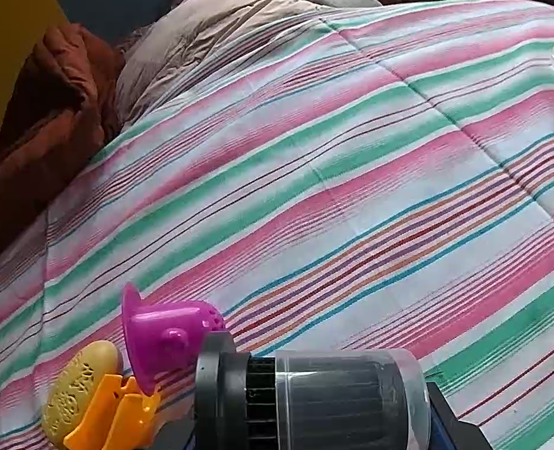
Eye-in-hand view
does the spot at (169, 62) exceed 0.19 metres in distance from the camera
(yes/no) Yes
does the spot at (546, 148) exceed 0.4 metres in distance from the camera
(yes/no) No
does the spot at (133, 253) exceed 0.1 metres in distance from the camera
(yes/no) Yes
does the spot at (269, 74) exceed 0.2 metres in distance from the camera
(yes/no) Yes
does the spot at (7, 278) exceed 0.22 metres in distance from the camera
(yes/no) Yes
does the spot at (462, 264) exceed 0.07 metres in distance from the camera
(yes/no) Yes
